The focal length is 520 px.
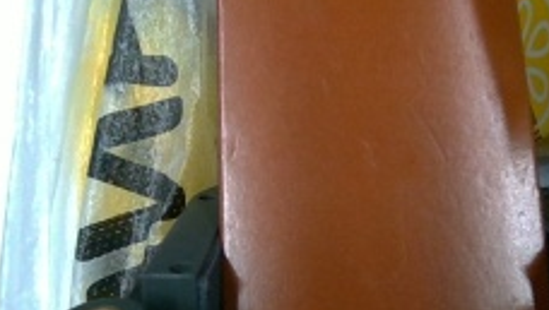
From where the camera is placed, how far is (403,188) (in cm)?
7.7

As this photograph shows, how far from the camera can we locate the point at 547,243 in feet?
0.245

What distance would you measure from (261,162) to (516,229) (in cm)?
3.9

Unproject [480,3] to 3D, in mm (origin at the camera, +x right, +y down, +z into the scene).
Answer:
(33, -24, 81)

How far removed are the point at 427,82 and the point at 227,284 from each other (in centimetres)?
4.3

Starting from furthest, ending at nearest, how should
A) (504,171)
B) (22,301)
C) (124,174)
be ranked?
(22,301) → (124,174) → (504,171)

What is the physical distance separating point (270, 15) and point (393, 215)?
0.036 metres

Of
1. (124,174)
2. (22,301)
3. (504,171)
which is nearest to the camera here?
(504,171)

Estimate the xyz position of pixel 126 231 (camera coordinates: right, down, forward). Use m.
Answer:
(-0.024, 0.013, 0.088)

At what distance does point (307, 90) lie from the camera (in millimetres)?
81

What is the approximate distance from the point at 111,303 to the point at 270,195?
0.026 m

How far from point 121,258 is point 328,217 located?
3.3cm

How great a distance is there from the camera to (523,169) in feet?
0.249

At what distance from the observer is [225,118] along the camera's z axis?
0.081m

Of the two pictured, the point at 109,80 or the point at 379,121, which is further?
the point at 109,80

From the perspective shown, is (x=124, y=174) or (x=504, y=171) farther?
(x=124, y=174)

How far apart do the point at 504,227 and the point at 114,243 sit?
6.1 cm

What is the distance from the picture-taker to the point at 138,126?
0.098m

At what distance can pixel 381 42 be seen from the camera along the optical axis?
81 mm

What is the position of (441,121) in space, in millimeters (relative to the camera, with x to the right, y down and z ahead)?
(26, -5, 78)

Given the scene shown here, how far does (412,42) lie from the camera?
0.081 m

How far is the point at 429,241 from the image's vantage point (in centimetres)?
7.5
